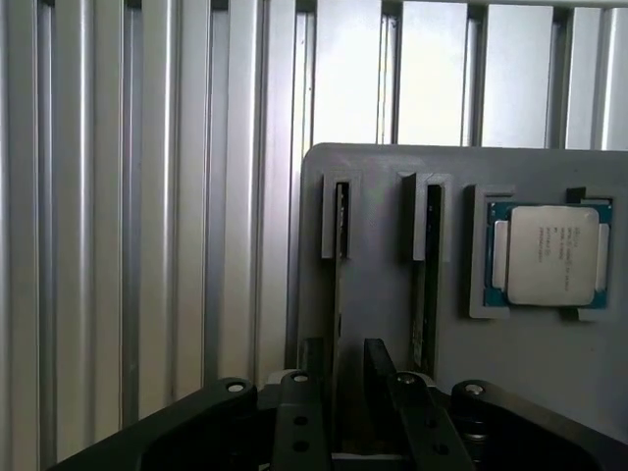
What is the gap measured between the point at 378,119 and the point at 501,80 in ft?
0.20

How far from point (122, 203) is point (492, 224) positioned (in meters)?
0.17

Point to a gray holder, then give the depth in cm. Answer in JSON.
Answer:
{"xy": [383, 295], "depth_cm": 17.7}

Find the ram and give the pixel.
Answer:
(340, 285)

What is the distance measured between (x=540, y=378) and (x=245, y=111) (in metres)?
0.19

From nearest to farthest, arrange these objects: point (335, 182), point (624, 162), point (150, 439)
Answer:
1. point (150, 439)
2. point (335, 182)
3. point (624, 162)

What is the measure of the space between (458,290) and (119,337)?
0.16 meters

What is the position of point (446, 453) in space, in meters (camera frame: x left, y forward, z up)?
(-0.026, 0.074, -0.041)

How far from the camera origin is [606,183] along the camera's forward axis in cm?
17.4

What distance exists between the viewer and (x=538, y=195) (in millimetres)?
175

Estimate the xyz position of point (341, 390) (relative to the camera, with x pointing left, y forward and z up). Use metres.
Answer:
(-0.013, 0.179, -0.070)

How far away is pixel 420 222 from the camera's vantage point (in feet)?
0.51

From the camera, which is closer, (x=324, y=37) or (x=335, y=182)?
(x=335, y=182)

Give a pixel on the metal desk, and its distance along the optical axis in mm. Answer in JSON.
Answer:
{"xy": [148, 196], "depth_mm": 184}

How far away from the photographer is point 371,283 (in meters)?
0.18

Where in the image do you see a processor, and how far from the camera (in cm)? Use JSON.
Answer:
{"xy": [549, 253], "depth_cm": 16.2}

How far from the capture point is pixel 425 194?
153 mm

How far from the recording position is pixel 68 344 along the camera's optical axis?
0.610 ft

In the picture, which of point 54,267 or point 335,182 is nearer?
point 335,182

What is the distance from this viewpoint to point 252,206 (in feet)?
0.60

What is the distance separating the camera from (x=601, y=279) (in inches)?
6.48
